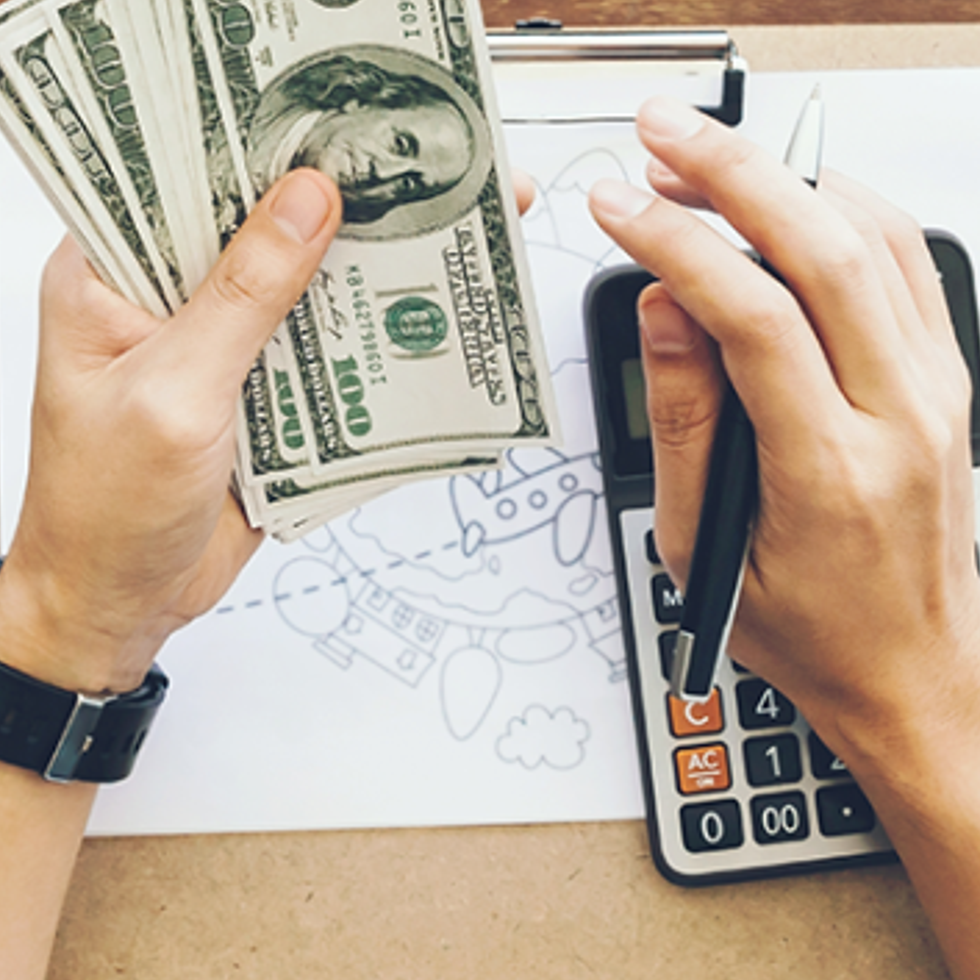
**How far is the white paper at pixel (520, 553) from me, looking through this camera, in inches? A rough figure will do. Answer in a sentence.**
The distance from the camera to the white paper at pixel (520, 553) is 21 in.

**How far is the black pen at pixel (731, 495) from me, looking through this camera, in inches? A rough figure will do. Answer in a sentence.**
The distance from the camera to the black pen at pixel (731, 495) is 18 in.

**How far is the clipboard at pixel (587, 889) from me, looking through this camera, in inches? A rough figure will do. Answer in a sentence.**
The distance from the camera to the clipboard at pixel (587, 889) is 20 in.

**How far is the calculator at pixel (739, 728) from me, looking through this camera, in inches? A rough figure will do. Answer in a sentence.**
The distance from the camera to the calculator at pixel (739, 728) is 20 in.

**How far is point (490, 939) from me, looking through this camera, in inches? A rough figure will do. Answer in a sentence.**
The distance from the camera to point (490, 939) is 20 in.

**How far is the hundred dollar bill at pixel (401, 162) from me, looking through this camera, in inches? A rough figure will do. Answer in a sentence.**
The distance from the camera to the hundred dollar bill at pixel (401, 162) is 18 in.

